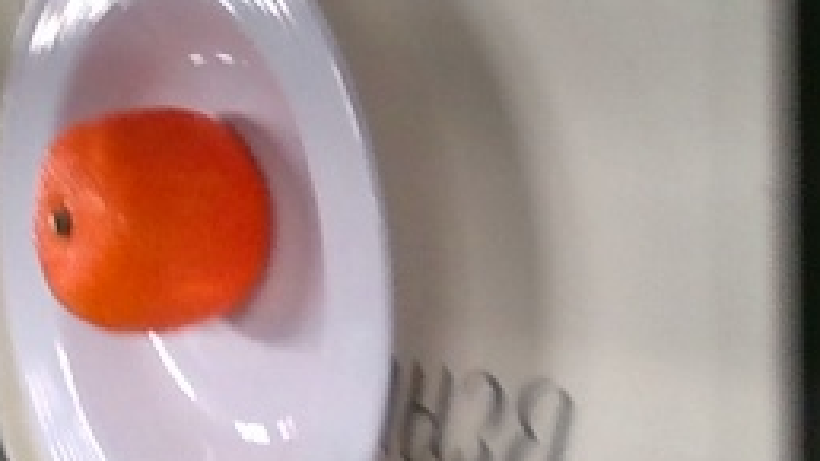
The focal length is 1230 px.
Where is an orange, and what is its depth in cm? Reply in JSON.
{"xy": [150, 195], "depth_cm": 33.9}
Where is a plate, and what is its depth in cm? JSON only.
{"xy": [214, 443], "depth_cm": 41.0}
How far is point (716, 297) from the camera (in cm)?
25.0
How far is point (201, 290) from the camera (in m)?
0.359
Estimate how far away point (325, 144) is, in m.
0.295
